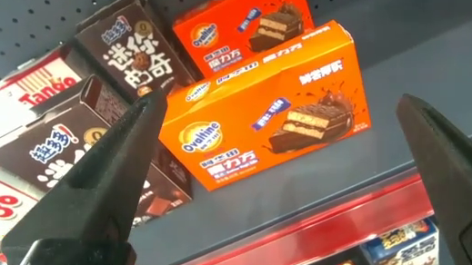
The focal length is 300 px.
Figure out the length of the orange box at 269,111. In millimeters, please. roughly 171 millimeters
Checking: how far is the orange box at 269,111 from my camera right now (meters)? roughly 0.249 meters
